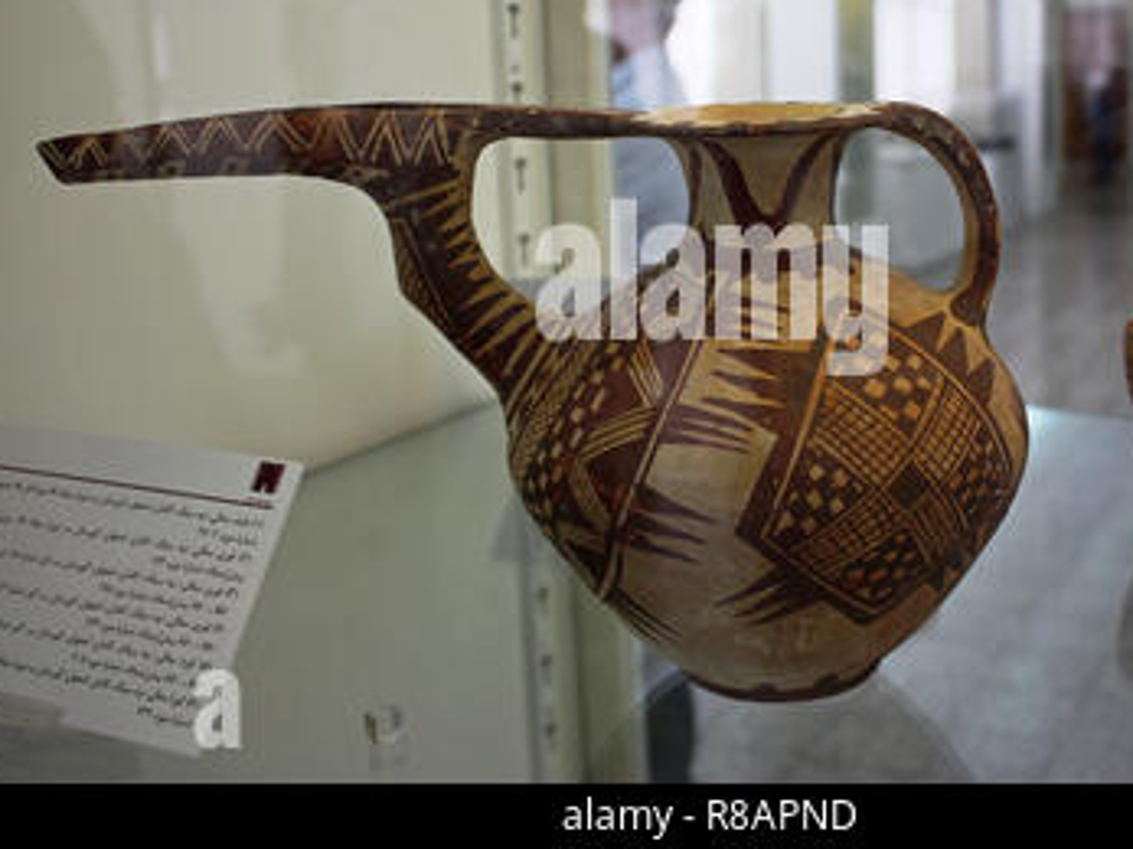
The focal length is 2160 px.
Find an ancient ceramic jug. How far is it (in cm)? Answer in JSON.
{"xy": [687, 429], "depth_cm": 80.1}
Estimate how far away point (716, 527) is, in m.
0.80
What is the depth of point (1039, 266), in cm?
94.4
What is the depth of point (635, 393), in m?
0.81
